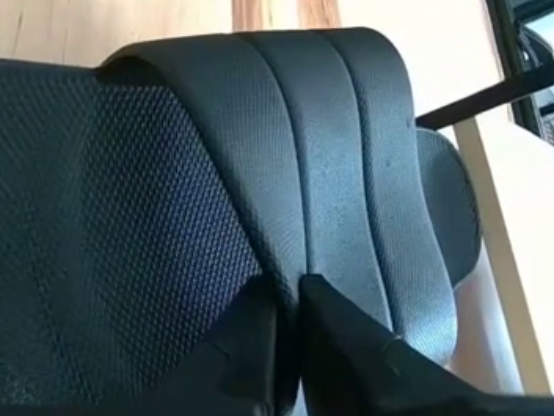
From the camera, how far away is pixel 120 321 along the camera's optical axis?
0.312 ft

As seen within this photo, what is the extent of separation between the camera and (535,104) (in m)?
0.537

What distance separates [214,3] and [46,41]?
0.080m

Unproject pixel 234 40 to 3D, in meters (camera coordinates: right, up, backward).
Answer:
(-0.010, 0.038, -0.115)

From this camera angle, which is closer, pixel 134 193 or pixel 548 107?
pixel 134 193

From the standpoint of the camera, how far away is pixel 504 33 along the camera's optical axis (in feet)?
1.863

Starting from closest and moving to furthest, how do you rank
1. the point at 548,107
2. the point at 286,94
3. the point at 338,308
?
the point at 338,308
the point at 286,94
the point at 548,107

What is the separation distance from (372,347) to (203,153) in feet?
0.180

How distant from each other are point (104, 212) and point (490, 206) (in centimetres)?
20.5

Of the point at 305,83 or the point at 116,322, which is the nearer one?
the point at 116,322

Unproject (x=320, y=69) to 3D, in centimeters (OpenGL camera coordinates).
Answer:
(1.0, 3.4, -12.5)

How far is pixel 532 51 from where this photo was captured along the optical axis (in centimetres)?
57.4

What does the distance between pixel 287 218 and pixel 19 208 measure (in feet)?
0.172

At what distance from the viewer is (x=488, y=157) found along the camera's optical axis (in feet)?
0.832

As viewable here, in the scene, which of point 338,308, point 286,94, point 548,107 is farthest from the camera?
point 548,107

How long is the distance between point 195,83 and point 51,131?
30 millimetres

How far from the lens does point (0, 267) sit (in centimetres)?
8.4

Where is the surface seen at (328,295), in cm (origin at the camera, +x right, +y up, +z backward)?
(0.9, -1.6, -9.4)

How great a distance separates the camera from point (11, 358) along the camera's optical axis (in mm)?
82

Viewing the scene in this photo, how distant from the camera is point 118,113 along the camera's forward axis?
101mm

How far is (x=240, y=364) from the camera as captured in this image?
0.219 feet

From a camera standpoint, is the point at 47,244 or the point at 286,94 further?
the point at 286,94
